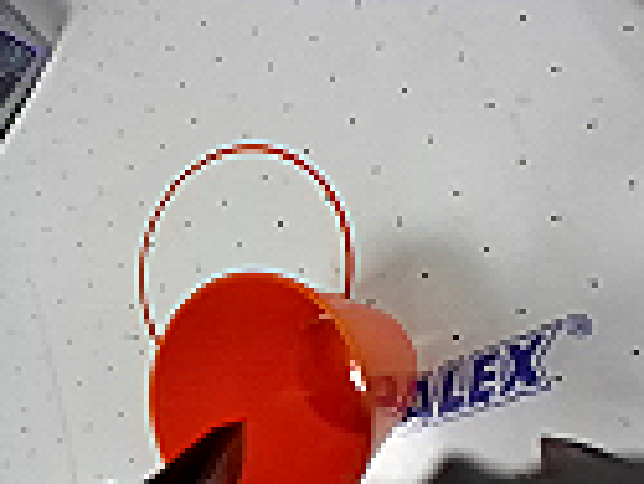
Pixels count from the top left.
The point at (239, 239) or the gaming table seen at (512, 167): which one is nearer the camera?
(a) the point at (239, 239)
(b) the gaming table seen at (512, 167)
b
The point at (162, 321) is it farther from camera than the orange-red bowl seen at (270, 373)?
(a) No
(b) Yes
b
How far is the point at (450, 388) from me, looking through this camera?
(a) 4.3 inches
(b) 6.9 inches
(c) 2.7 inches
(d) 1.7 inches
b
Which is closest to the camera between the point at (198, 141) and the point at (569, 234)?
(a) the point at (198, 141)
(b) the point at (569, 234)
b
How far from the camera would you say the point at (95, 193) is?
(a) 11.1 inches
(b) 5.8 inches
a
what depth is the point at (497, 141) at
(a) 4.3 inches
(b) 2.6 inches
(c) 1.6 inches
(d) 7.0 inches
d
